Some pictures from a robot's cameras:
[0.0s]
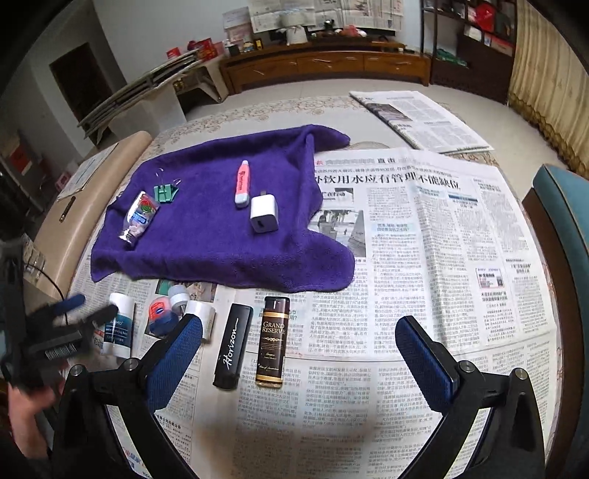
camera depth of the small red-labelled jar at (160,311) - 19.3 centimeters
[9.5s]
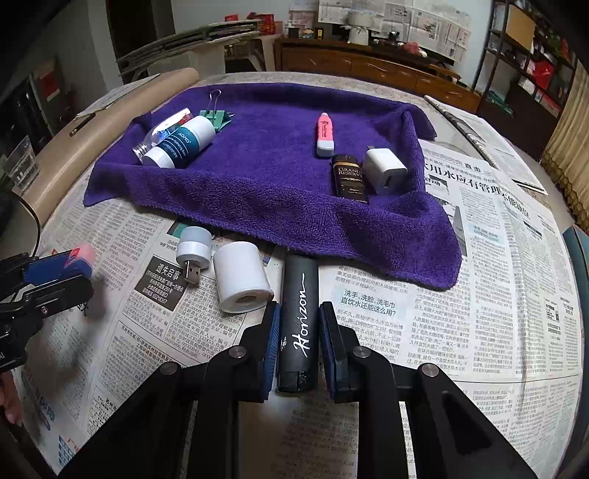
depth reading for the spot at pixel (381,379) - 6.3 centimeters
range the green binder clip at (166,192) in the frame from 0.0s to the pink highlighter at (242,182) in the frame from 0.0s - 13.3 centimeters
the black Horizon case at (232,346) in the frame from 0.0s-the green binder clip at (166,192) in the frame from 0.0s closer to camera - the black Horizon case
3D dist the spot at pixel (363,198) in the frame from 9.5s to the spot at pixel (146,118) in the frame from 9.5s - 28.1 centimeters
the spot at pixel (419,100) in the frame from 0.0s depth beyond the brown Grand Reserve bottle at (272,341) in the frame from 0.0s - 20.4 centimeters
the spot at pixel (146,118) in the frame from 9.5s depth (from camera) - 20.4 centimeters
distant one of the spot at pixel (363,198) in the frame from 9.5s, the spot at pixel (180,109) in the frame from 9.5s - the spot at pixel (180,109) in the frame from 9.5s
